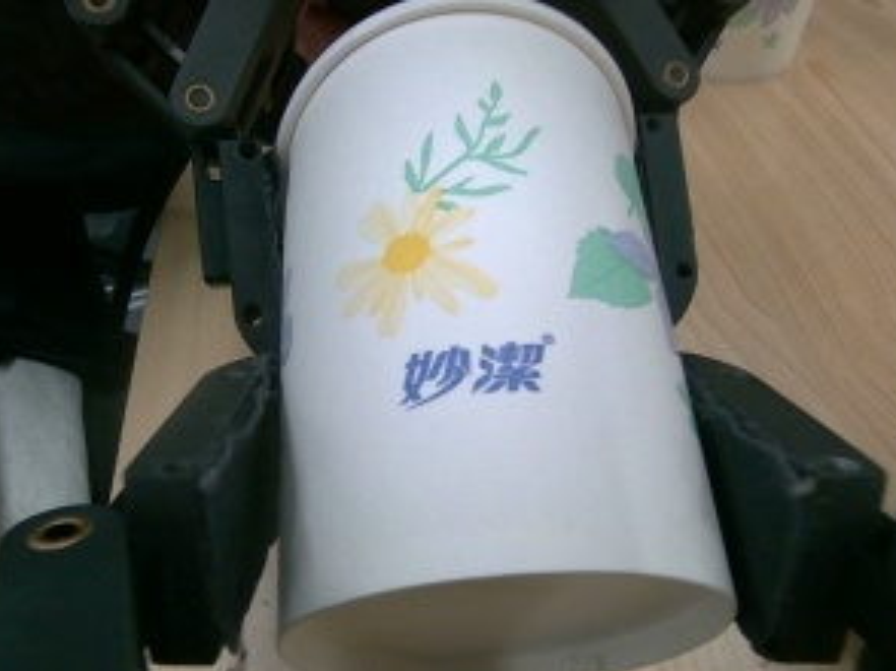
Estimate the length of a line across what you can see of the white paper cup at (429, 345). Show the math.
Real size ≈ 4.9 cm
Opposite edges: (286, 347), (673, 344)
Apparent size = √((673 − 286)² + (347 − 344)²) = 387 px
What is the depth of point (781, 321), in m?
0.240
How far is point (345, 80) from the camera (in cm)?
9.6
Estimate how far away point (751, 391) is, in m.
0.082
